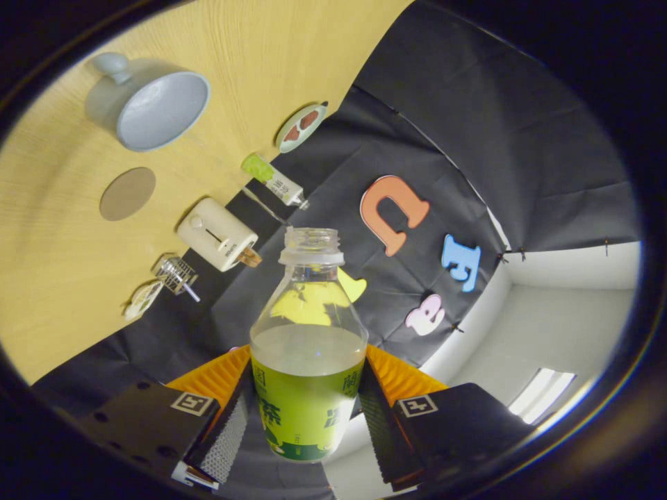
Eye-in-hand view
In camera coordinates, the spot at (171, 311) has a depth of 26.4 inches.
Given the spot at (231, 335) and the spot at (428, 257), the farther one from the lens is the spot at (428, 257).
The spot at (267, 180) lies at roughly 20.8 inches from the camera.
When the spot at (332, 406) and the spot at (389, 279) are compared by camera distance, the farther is the spot at (389, 279).
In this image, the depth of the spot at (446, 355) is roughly 44.8 inches.
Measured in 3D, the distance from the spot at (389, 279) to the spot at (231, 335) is 27.9 inches.
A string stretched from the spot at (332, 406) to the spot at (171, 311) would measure 34.5 inches.
